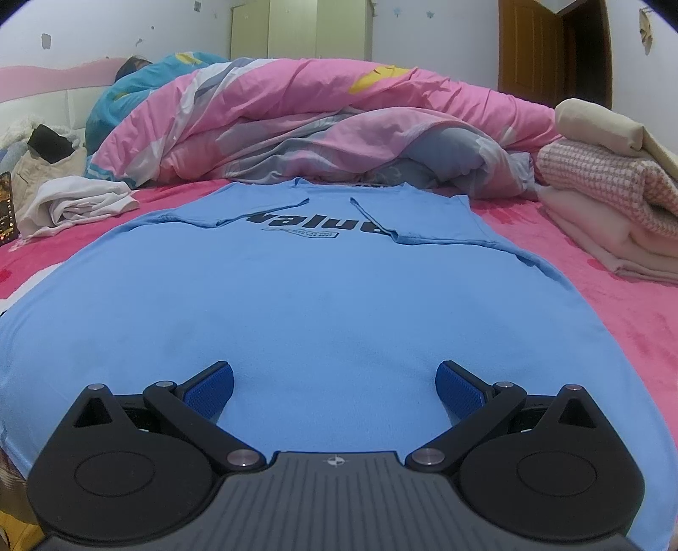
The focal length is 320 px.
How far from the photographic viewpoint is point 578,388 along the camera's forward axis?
2.88 inches

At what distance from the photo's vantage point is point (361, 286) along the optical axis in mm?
214

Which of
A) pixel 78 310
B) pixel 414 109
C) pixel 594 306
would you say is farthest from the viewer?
pixel 414 109

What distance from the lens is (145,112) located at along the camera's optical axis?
1.607 ft

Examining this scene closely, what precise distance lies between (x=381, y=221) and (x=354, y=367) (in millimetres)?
234

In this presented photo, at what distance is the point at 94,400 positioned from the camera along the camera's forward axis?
67 mm

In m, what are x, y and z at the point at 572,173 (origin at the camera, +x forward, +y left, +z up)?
(0.362, -0.360, 0.180)

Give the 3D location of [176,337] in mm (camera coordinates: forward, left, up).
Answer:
(159, 89, -26)

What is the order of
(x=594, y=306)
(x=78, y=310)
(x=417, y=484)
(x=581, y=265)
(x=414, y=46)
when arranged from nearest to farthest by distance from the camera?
(x=417, y=484), (x=78, y=310), (x=594, y=306), (x=581, y=265), (x=414, y=46)

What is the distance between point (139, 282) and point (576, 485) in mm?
268

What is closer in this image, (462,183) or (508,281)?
(508,281)

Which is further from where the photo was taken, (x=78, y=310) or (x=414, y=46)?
(x=414, y=46)

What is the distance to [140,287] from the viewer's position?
0.205 m

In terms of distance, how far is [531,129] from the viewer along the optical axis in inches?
20.83

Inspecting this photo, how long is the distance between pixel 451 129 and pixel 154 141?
55.7cm

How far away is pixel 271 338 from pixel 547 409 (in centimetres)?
13.2

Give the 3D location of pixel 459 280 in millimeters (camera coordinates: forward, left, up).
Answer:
(225, -91, 7)

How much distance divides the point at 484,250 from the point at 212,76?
57.5 cm

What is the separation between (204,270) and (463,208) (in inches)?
13.84

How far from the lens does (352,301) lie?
0.641 ft

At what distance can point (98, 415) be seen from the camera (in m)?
0.067

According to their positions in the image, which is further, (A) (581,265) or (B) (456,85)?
(B) (456,85)

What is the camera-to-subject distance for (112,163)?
0.506 meters
